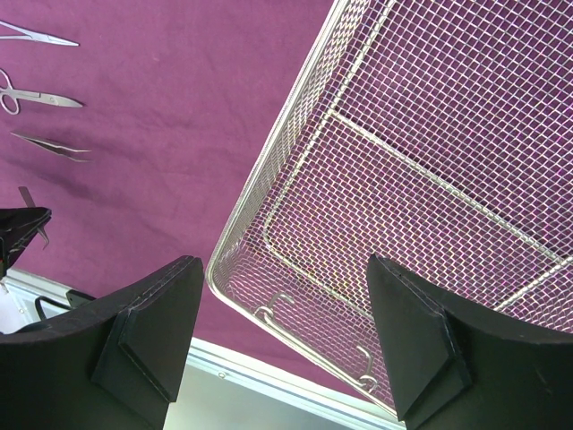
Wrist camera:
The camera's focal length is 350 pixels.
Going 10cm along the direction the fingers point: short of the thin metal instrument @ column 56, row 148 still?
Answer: Yes.
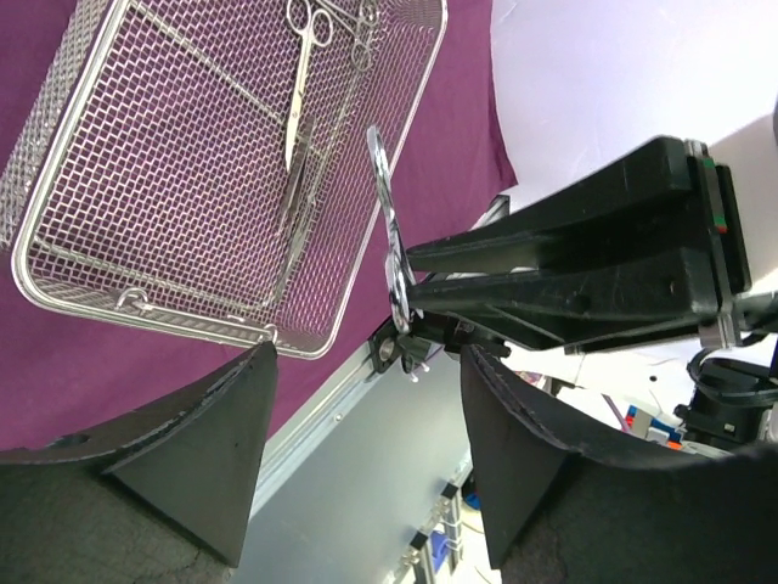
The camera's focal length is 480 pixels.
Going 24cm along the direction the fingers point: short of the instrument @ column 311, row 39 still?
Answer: Yes.
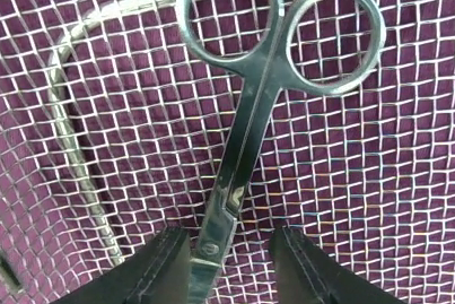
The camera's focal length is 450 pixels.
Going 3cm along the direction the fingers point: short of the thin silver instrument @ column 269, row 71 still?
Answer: No.
